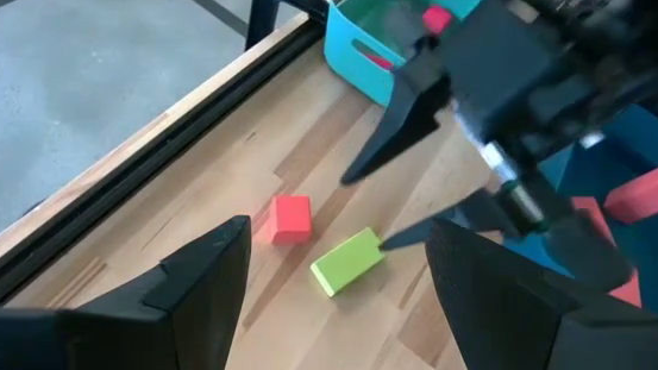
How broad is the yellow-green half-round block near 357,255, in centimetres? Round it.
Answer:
3 cm
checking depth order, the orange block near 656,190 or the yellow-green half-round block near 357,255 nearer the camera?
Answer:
the yellow-green half-round block
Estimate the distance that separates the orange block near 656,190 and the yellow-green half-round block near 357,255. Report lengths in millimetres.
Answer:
309 mm
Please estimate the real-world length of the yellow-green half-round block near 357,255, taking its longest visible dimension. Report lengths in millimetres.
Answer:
62 mm
